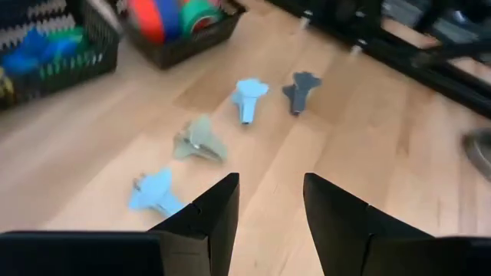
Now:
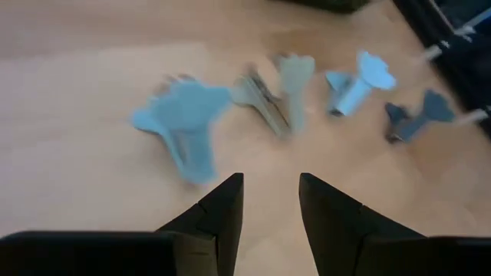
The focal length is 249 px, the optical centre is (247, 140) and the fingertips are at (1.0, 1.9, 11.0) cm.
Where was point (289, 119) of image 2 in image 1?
[215, 152]
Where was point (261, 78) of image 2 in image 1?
[185, 137]
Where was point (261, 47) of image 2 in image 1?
[178, 108]
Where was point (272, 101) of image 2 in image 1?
[200, 147]
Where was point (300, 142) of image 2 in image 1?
[232, 156]
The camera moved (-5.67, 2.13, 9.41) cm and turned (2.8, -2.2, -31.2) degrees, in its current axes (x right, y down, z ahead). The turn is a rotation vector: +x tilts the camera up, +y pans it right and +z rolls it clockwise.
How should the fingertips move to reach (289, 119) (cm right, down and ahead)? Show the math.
Match in image 1: (215, 152)
Lens distortion: small
With the camera's turn undone = (215, 152) rotated by (-2.8, 2.2, 31.2) degrees = (219, 148)
Shift in x = 219 - 289 = -70 px
Pixels from centre = 219 - 247 = -28 px
Depth = (focal length * move right - pixels from centre * move ahead) / shift = (249 * (-5.67) - (-28) * 9.41) / (-70) = (-1411.83 - (-263.48)) / (-70) = -1148.35 / (-70) = 16.4 cm
Right of the camera = (x - centre x) * depth / focal length = (289 - 247) * 16.4 / 249 = 2.8 cm
Down from the camera = (y - centre y) * depth / focal length = (119 - 140) * 16.4 / 249 = -1.4 cm
Offset = (right, down, depth) - fingertips = (2.8, -1.4, 16.4) - (1.0, 1.9, 11.0) = (1.8, -3.3, 5.4) cm
Would the fingertips close on that exact spot? no
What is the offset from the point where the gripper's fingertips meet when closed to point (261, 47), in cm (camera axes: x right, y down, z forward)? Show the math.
Match in image 1: (178, 108)
Lens distortion: small
With the camera's turn undone = (178, 108) rotated by (-2.8, 2.2, 31.2) degrees = (211, 92)
Shift in x = 211 - 261 = -50 px
Pixels from centre = 211 - 247 = -36 px
Depth = (focal length * move right - pixels from centre * move ahead) / shift = (249 * (-5.67) - (-36) * 9.41) / (-50) = (-1411.83 - (-338.76)) / (-50) = -1073.07 / (-50) = 21.5 cm
Right of the camera = (x - centre x) * depth / focal length = (261 - 247) * 21.5 / 249 = 1.2 cm
Down from the camera = (y - centre y) * depth / focal length = (47 - 140) * 21.5 / 249 = -8.0 cm
Offset = (right, down, depth) - fingertips = (1.2, -8.0, 21.5) - (1.0, 1.9, 11.0) = (0.2, -9.9, 10.5) cm
Would the fingertips close on that exact spot? no
